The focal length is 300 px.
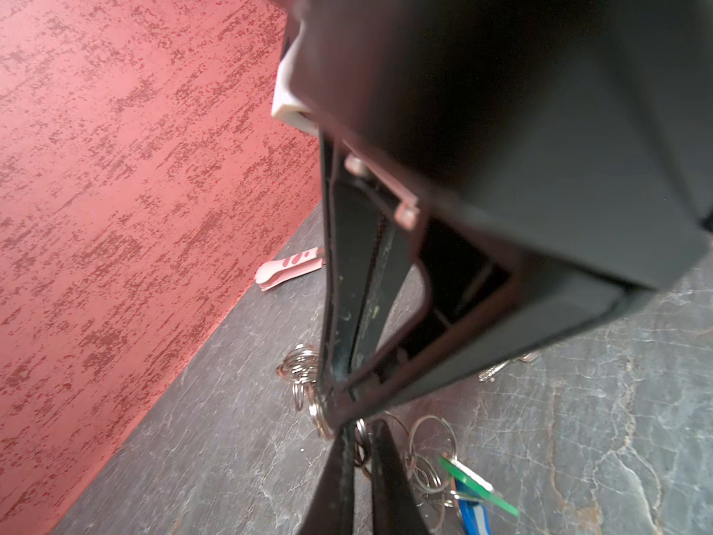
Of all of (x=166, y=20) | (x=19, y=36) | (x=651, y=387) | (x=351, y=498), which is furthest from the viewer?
(x=166, y=20)

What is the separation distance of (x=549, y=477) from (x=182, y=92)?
2.130ft

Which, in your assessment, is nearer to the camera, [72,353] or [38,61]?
[38,61]

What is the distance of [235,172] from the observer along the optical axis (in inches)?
22.57

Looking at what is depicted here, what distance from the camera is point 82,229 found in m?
0.456

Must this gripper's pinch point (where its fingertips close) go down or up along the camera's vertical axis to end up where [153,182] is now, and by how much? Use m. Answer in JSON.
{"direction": "up", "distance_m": 0.180}

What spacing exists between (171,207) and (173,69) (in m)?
0.207

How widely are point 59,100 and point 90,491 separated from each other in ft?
1.749

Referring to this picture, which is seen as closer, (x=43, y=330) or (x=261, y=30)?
(x=43, y=330)

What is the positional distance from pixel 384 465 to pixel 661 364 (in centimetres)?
20.9

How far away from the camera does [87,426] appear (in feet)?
1.634

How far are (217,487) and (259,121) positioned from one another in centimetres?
55.1

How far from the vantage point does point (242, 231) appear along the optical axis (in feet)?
1.958

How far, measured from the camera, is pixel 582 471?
0.171m

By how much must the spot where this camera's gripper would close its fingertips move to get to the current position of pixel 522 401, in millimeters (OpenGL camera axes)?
(116, -38, -116)

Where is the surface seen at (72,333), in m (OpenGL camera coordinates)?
(-0.431, -0.093, -0.468)

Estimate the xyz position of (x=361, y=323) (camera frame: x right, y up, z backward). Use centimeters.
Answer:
(0.2, -1.6, -9.2)

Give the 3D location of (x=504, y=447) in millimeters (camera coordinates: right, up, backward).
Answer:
(100, -113, -200)

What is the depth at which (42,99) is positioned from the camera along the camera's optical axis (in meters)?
0.411

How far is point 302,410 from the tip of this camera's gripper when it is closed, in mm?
250

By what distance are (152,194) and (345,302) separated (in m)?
0.544

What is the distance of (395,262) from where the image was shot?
9.0 centimetres

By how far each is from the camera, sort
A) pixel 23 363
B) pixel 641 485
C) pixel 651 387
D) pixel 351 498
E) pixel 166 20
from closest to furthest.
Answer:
pixel 351 498 < pixel 641 485 < pixel 651 387 < pixel 23 363 < pixel 166 20

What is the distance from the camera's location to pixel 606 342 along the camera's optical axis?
0.663 feet

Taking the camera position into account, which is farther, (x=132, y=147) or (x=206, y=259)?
(x=206, y=259)

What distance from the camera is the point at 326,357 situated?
0.091 m

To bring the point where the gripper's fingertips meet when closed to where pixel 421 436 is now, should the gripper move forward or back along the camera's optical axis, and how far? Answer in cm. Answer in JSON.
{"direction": "forward", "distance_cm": 14.1}
